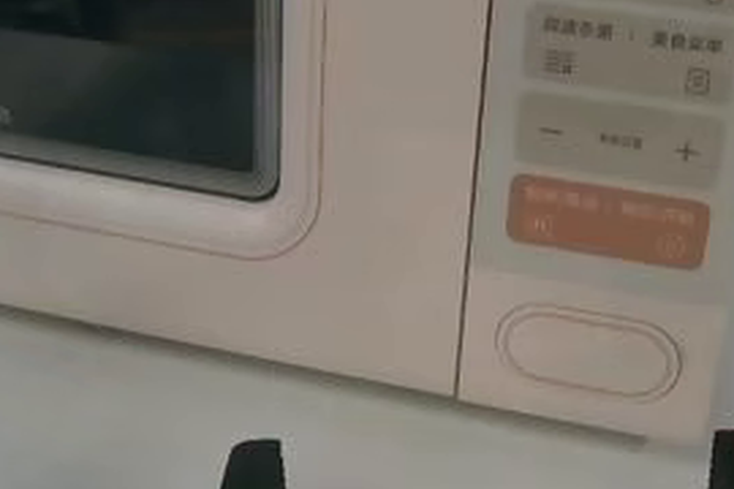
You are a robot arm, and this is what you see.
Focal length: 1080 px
**Give an estimate of the overall length of the blank cream button.
A: 13 cm B: 6 cm**
B: 6 cm

**Find the depth of the blank cream button.
A: 11 cm B: 34 cm C: 19 cm D: 6 cm**
B: 34 cm

